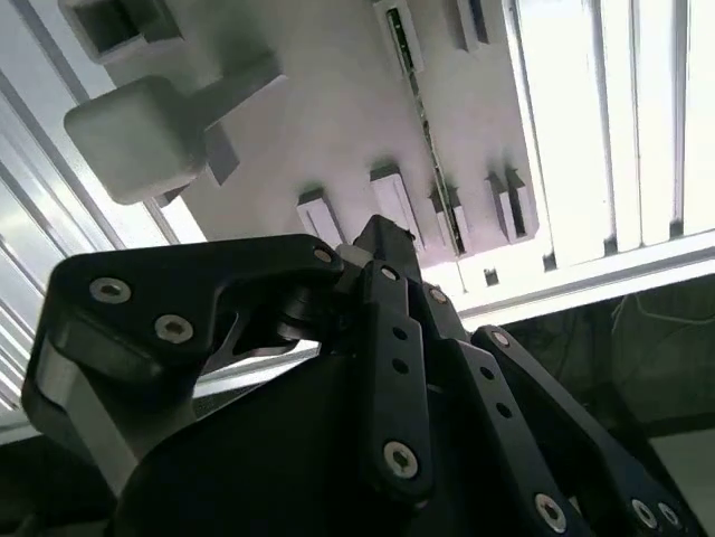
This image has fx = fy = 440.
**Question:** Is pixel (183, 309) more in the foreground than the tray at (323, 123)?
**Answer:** Yep.

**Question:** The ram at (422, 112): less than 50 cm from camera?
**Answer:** Yep.

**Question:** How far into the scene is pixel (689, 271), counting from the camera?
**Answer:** Maybe 30 cm.

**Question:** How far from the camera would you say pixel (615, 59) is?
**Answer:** Roughly 23 cm from the viewpoint.

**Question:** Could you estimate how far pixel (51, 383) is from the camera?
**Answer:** Depth: 8 cm.

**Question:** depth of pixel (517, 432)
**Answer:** That's 8 cm.

